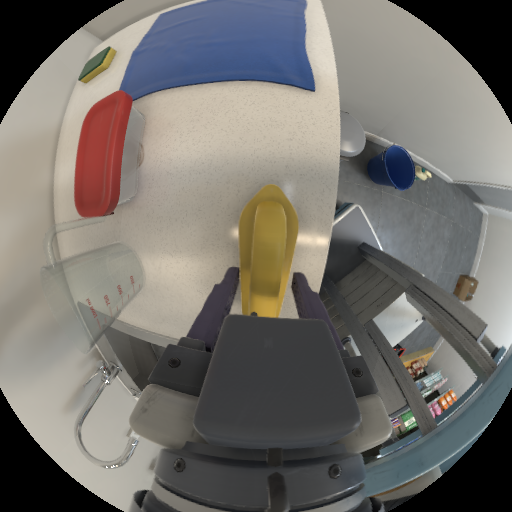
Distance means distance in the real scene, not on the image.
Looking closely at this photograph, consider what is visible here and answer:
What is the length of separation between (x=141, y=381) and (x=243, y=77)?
88.8cm

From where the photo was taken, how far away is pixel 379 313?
58.3cm

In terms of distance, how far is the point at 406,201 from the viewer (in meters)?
0.967

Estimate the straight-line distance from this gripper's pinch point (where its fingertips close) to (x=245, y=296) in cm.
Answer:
4.7

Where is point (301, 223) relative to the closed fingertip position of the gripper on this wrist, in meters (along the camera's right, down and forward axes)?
(0.046, -0.060, 0.037)

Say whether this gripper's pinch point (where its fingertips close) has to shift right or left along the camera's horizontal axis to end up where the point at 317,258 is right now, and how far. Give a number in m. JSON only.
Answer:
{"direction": "right", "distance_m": 0.071}

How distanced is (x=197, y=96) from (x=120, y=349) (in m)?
0.656

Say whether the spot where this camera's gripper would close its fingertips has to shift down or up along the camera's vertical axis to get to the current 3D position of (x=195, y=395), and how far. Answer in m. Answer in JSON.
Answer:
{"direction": "down", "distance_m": 0.022}

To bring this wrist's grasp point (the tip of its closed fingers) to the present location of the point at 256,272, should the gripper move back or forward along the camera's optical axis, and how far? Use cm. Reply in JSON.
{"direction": "back", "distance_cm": 2.9}

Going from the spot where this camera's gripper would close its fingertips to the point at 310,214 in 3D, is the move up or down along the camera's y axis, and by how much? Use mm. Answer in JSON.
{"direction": "up", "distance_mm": 71}

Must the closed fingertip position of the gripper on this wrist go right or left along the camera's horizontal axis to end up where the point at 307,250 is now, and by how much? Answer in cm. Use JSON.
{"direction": "right", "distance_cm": 5.6}

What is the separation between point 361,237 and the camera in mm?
877

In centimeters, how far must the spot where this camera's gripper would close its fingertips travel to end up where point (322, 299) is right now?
90.8

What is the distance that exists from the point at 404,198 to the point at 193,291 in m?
1.542

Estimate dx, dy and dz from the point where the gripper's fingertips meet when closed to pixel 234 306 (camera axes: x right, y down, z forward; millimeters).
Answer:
(-41, 54, 80)

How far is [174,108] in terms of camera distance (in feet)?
0.521

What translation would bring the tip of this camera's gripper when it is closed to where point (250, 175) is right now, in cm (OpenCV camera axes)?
(-1.6, -11.6, 2.2)

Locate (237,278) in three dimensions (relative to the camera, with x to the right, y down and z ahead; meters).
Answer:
(-0.016, 0.020, 0.150)

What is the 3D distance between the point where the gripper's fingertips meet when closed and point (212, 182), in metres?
0.130

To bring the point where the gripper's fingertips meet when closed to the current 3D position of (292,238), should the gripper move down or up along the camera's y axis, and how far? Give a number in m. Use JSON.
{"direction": "up", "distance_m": 0.039}
